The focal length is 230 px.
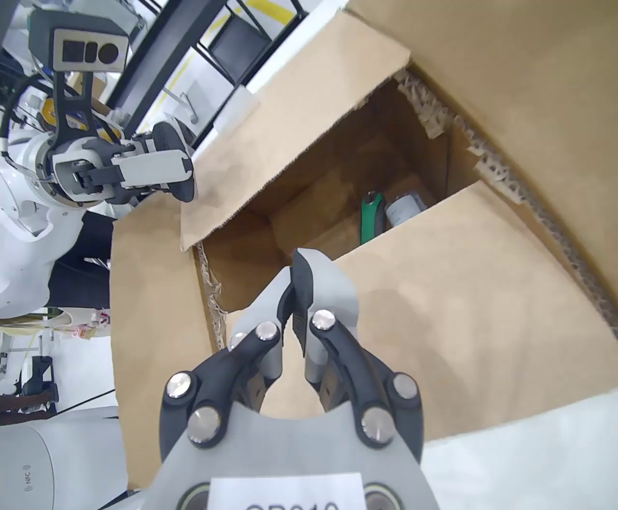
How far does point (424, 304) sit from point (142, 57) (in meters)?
0.96

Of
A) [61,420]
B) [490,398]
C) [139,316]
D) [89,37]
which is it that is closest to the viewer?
[490,398]

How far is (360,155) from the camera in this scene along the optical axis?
0.33m

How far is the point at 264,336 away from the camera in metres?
0.08

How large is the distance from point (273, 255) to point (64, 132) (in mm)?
251

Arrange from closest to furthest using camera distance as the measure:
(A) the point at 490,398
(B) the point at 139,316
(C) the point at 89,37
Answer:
(A) the point at 490,398
(C) the point at 89,37
(B) the point at 139,316

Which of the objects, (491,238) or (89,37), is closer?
(491,238)

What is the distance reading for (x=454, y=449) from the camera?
0.715 ft

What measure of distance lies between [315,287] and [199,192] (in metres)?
0.20

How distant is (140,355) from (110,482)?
1.158ft

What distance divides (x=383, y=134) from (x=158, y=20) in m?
0.80

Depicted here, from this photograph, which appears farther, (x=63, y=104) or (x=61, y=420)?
(x=61, y=420)

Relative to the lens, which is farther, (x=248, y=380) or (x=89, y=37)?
(x=89, y=37)

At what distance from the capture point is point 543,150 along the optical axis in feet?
0.32

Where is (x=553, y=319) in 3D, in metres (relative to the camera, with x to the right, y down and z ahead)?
(0.110, 0.030, 0.095)

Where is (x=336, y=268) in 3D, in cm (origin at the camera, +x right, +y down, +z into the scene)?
(1.4, 0.8, 10.1)

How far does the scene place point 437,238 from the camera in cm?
12.9

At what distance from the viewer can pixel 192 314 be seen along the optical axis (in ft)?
0.68

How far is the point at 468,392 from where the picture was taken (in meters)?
0.11

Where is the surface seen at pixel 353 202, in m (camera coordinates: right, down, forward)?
(0.066, -0.067, 0.321)

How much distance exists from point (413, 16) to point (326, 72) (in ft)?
0.22

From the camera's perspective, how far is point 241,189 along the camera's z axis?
198 millimetres

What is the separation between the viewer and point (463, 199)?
0.13 meters
